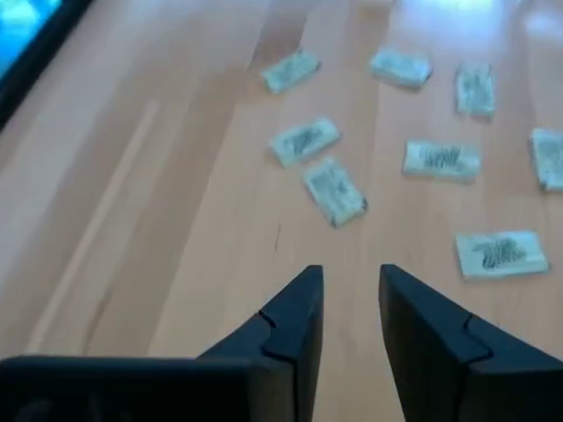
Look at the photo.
Comparing how far the spot at pixel (x=271, y=226) and the spot at pixel (x=502, y=375) are from the camera, the farther is the spot at pixel (x=271, y=226).
In camera coordinates, the spot at pixel (x=330, y=403) has a depth of 232 millimeters.
The spot at pixel (x=41, y=172) appears at a camera distance of 360 millimeters.
Looking through the camera, the spot at pixel (x=357, y=87) is about 367 millimeters away.
The camera is separated from the spot at pixel (x=454, y=217) by 292 millimeters.
